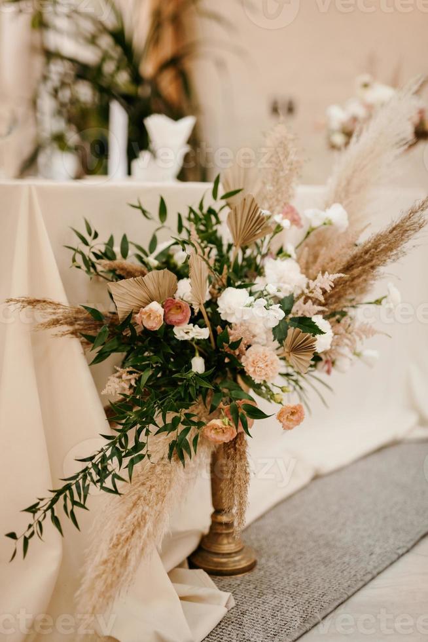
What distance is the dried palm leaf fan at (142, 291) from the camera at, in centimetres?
187 cm.
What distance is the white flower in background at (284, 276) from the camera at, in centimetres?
199 cm.
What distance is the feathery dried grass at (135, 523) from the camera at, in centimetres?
173 cm.
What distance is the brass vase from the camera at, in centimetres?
218 cm.
